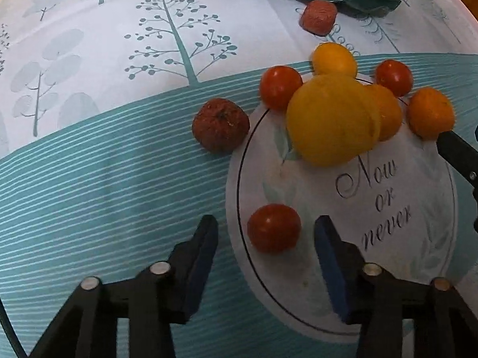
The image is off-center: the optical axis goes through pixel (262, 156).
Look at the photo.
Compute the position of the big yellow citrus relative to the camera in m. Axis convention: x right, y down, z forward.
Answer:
(0.033, -0.019, 0.115)
